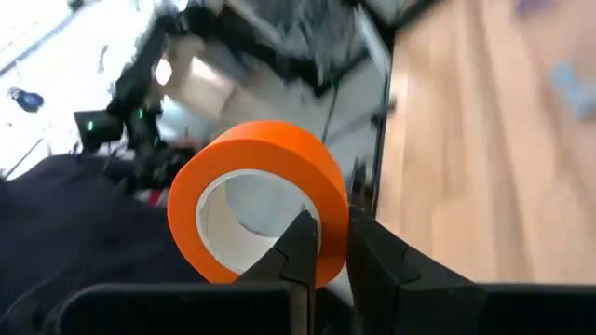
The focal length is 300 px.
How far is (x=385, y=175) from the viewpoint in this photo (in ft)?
1.533

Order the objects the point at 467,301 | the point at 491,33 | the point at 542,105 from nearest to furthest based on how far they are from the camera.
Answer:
the point at 467,301
the point at 542,105
the point at 491,33

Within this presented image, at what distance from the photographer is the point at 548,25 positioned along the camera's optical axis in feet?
1.151

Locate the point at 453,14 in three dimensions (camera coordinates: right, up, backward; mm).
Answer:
(276, 277, -532)

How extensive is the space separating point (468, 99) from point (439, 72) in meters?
0.105

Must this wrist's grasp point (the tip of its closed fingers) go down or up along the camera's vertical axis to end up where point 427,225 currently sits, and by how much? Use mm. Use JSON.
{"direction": "down", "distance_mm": 49}

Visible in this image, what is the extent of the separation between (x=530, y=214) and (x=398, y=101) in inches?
12.50

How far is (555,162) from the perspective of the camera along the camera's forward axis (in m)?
0.270

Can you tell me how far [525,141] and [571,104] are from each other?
0.156 ft

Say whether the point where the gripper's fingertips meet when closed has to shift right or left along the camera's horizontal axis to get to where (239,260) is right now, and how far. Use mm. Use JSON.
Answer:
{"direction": "left", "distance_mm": 33}

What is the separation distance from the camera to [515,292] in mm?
34

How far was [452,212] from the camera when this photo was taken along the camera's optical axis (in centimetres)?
33.5

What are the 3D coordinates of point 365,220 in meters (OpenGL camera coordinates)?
(0.021, -0.016, -0.093)

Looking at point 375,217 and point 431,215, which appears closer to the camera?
point 431,215

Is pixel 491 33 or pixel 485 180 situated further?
pixel 491 33

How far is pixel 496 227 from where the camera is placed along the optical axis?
285 mm

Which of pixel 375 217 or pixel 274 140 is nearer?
pixel 274 140

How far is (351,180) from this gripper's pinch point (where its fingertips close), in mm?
340

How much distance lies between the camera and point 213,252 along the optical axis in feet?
0.357

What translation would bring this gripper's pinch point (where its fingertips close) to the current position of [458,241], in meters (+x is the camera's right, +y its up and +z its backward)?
(0.156, -0.058, -0.202)

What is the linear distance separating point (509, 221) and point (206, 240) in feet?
0.947

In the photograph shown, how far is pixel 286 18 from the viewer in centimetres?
370.8

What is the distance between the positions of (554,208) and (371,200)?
0.721ft

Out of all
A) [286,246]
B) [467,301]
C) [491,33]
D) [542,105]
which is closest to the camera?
[467,301]

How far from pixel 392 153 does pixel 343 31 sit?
11.392ft

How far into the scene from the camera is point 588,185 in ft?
0.794

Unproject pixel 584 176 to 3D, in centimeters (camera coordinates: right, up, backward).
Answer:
(23.8, -0.6, -24.7)
